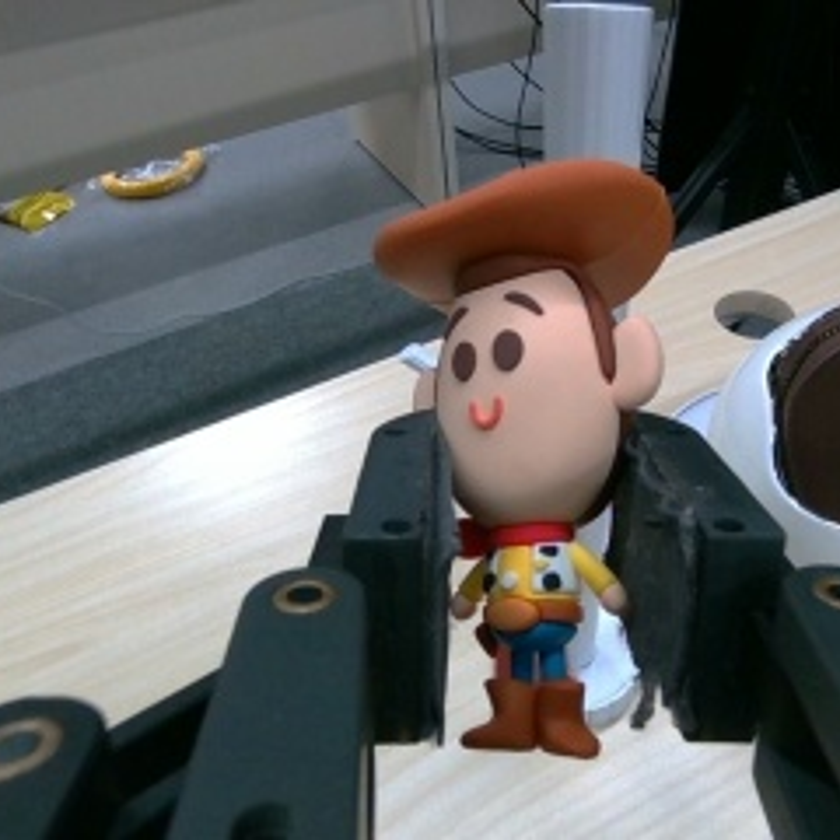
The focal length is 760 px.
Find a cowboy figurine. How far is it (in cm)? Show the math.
Pixel: (537, 250)
Endpoints: (523, 169), (523, 747)
Apparent size = 747 − 169 = 578 px
Physical size ≈ 6.7 cm
Depth = focal length × physical size / apparent size = 760 × 6.7 / 578 = 8.8 cm
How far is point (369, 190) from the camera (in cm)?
200.4
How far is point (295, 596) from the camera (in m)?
0.070
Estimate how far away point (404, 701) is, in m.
0.080
